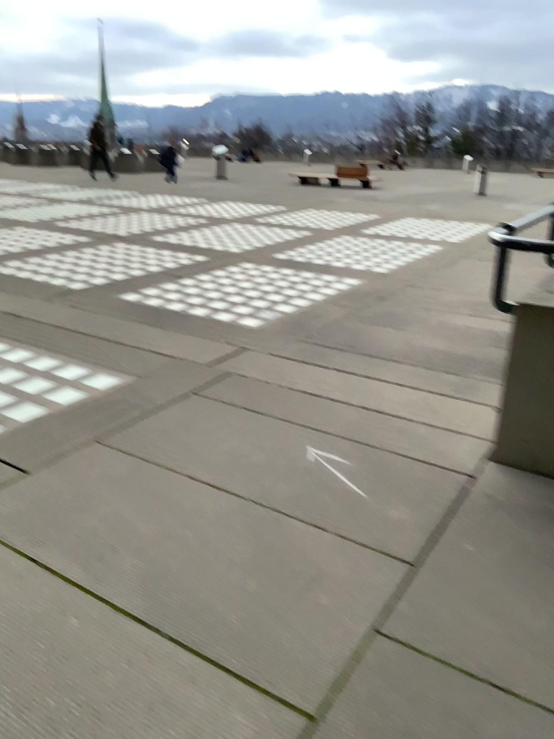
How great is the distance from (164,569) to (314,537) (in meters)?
0.57

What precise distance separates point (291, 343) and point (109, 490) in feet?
6.63

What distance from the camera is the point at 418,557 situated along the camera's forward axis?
2223mm

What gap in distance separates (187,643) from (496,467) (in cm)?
175

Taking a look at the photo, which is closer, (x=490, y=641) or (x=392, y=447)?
(x=490, y=641)

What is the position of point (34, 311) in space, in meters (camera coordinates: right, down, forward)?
(-1.79, -0.37, 4.58)

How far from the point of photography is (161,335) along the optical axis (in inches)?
171

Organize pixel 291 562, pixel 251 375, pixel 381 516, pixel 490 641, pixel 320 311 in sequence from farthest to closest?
1. pixel 320 311
2. pixel 251 375
3. pixel 381 516
4. pixel 291 562
5. pixel 490 641

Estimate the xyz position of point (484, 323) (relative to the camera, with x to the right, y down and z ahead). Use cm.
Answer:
(163, -30, 482)

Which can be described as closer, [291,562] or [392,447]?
[291,562]

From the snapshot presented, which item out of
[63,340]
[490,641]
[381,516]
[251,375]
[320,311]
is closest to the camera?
[490,641]

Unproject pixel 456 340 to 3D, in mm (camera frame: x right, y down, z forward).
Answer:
(1306, -150, 4469)

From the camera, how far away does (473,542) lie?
7.68ft

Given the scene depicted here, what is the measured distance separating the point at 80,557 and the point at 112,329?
2.43 m

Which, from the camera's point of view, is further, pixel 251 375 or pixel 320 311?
pixel 320 311

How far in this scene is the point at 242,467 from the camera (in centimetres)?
282

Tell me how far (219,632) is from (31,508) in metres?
1.05

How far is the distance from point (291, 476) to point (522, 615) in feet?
3.62

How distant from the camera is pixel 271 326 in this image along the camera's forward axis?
4625mm

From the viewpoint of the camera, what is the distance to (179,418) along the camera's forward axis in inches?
130

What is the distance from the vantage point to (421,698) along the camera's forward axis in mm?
1674

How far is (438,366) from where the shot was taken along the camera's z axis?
4055mm

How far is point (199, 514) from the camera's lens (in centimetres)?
247
